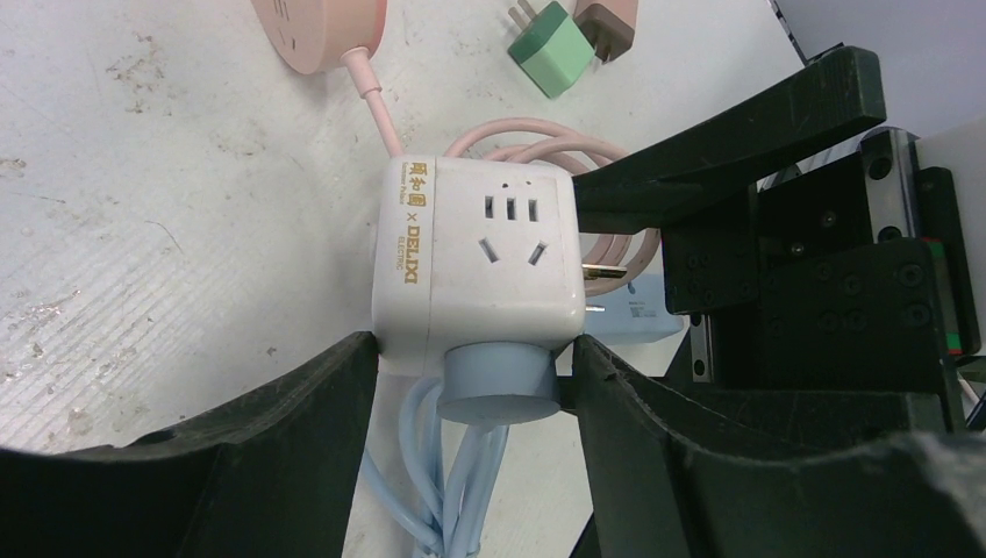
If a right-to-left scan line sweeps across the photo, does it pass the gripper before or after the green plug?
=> after
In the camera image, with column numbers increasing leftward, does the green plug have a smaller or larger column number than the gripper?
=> smaller
